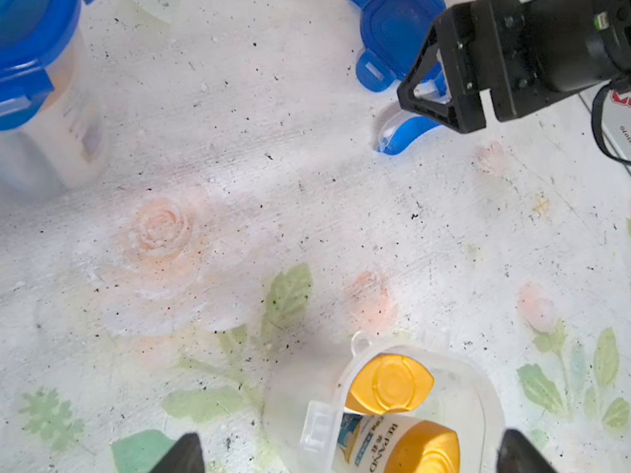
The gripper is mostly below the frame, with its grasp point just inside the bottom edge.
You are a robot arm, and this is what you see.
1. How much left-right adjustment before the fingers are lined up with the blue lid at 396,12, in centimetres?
Right: 3.7 cm
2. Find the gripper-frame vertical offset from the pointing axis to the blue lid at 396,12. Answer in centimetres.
Up: 7.0 cm
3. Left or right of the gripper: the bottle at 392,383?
Right
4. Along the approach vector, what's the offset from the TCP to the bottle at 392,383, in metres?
0.068 m
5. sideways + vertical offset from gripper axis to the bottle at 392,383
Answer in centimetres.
Right: 1.5 cm, down: 5.1 cm
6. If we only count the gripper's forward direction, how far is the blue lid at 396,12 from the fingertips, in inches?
14.0 in
